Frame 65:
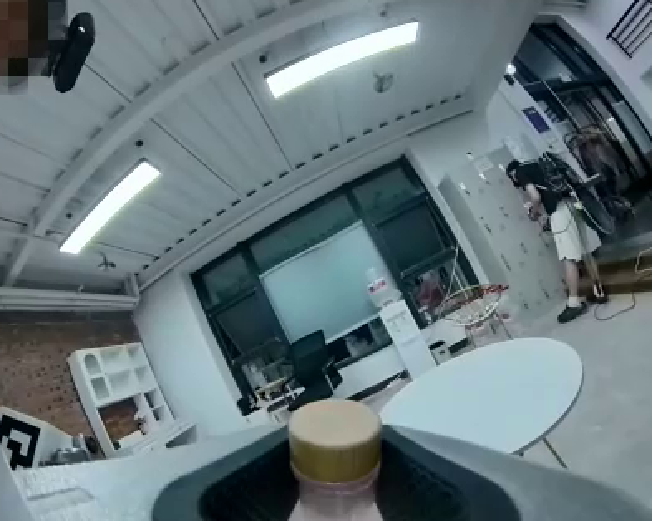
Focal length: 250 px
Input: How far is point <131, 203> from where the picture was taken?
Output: approx. 2.2 m
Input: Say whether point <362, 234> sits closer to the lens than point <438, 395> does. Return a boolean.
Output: false
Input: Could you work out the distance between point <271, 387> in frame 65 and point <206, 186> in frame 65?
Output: approx. 2.3 m
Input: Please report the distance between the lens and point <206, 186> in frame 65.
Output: approx. 2.7 m
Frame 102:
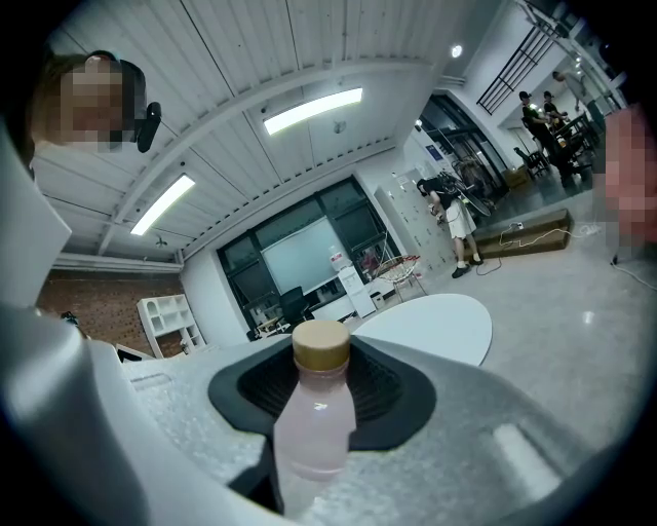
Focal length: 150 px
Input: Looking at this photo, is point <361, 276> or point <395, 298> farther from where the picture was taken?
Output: point <361, 276>
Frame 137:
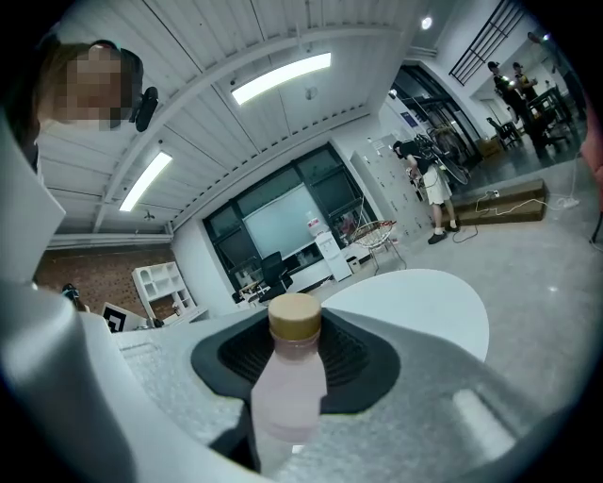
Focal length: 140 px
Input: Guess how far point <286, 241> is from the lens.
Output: approx. 3.0 m
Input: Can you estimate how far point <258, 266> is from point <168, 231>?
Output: approx. 2.5 m
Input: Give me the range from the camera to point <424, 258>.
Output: approx. 1.4 m
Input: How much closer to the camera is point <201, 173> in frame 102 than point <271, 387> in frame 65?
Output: 0.8 m
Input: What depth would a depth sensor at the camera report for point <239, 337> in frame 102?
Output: approx. 2.7 m
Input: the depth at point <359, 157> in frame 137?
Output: approx. 2.1 m
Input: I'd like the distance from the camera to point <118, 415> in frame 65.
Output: approx. 2.2 m
